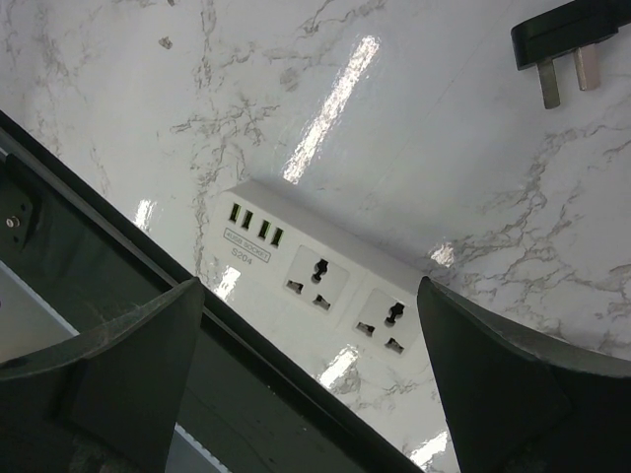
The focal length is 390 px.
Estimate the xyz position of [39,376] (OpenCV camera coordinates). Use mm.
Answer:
(-46, 23, 64)

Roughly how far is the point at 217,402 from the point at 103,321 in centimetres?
13.3

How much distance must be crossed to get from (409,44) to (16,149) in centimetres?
34.9

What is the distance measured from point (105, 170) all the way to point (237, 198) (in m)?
0.14

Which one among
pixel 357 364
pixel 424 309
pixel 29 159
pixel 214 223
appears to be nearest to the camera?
pixel 424 309

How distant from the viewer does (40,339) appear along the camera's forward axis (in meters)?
0.42

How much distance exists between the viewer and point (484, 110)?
7.74 inches

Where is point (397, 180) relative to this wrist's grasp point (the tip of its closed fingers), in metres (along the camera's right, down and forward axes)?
(0.051, -0.054, 0.075)

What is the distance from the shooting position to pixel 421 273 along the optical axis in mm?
235

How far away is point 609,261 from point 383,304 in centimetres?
11.8

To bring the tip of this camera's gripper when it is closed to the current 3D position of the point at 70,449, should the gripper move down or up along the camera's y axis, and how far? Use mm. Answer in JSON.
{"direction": "down", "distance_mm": 19}

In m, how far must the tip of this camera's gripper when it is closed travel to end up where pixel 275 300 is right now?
0.14

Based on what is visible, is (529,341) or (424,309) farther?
(424,309)

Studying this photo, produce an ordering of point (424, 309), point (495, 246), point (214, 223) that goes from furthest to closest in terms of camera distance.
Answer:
point (214, 223)
point (495, 246)
point (424, 309)

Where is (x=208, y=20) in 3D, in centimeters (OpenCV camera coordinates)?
(-6.5, -13.5, 23.7)

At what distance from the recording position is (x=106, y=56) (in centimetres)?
27.4

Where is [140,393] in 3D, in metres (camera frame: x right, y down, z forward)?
(-0.044, 0.040, 0.098)

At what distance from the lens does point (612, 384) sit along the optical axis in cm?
5.3

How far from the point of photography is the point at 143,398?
0.324ft

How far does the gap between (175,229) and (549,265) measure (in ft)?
0.83

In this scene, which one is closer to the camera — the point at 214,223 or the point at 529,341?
the point at 529,341

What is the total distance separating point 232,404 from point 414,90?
0.933 feet

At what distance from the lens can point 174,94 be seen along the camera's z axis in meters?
0.26

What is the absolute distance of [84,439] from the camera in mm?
74

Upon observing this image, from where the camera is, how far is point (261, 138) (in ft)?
0.81

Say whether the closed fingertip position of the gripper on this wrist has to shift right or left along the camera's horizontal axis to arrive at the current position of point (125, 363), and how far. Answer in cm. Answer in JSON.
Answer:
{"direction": "left", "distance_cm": 4.2}

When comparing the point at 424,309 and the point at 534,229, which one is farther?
the point at 534,229
